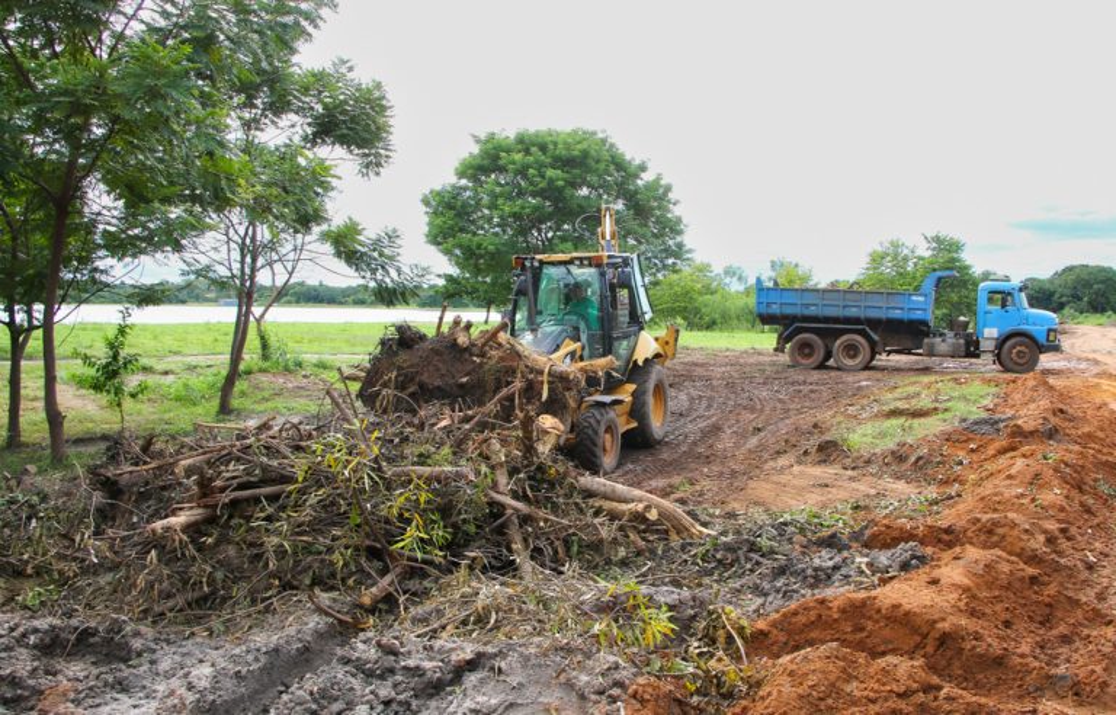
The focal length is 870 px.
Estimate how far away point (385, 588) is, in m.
4.730
